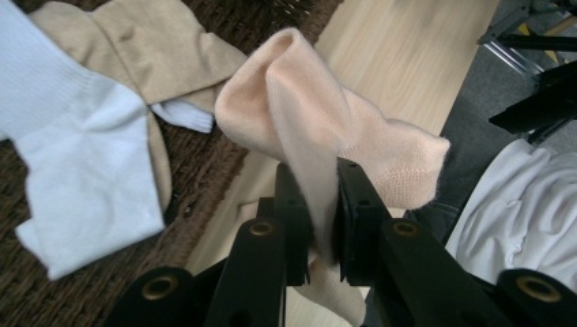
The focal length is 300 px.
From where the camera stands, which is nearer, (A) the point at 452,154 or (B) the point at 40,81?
(B) the point at 40,81

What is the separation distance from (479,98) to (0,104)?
1354 mm

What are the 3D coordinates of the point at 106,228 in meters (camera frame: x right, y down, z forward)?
(-0.125, 0.044, 0.202)

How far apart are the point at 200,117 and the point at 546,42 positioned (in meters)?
1.396

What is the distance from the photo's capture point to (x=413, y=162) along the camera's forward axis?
13.0 cm

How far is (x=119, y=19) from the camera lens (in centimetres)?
21.3

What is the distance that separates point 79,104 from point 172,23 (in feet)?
0.285

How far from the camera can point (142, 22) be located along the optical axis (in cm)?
21.7

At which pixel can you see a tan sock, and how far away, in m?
(155,47), 0.221 m

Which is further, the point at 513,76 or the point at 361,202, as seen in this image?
the point at 513,76

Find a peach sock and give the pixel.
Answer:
(320, 123)

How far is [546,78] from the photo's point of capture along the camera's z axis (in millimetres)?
1198

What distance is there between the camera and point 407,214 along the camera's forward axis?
392mm

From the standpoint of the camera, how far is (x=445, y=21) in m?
0.332

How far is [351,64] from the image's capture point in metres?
0.294

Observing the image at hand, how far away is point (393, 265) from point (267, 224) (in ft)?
0.099

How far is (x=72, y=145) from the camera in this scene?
0.207 metres

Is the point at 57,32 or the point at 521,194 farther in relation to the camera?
the point at 521,194

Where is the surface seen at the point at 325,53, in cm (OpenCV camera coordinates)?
(3.6, -10.6, 28.6)

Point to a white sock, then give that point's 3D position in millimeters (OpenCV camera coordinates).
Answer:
(74, 156), at (-151, -5, 206)
